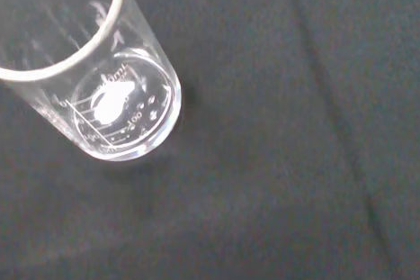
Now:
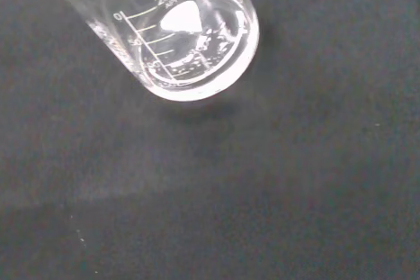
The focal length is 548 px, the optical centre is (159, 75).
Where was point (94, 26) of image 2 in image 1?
[38, 109]
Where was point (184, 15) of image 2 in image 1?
[120, 95]
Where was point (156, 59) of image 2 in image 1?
[96, 132]
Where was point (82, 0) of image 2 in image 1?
[30, 92]
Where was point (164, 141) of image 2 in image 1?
[105, 201]
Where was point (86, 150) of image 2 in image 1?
[30, 215]
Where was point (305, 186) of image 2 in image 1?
[233, 233]
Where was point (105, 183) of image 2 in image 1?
[52, 245]
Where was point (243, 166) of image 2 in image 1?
[179, 218]
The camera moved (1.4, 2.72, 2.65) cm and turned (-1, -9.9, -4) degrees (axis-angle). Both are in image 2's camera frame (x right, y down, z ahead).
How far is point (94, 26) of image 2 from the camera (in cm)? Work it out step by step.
Match in image 1: (38, 109)
Lens distortion: small
With the camera's turn undone = (38, 109) rotated by (1, 9.9, 4) degrees = (133, 94)
Shift in y = 94 - 26 = 68 px
Pixels from centre = 94 - 75 = 19 px
Depth = (focal length · move down - pixels from centre · move ahead) / shift = (548 · 2.72 - 19 · 2.65) / 68 = (1490.56 - 50.35) / 68 = 1440.21 / 68 = 21.2 cm
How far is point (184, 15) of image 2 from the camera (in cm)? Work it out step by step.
Match in image 1: (120, 95)
Lens distortion: small
With the camera's turn undone = (120, 95) rotated by (1, 9.9, 4) degrees = (214, 86)
Shift in y = 86 - 15 = 71 px
Pixels from centre = 86 - 75 = 11 px
Depth = (focal length · move down - pixels from centre · move ahead) / shift = (548 · 2.72 - 11 · 2.65) / 71 = (1490.56 - 29.15) / 71 = 1461.41 / 71 = 20.6 cm
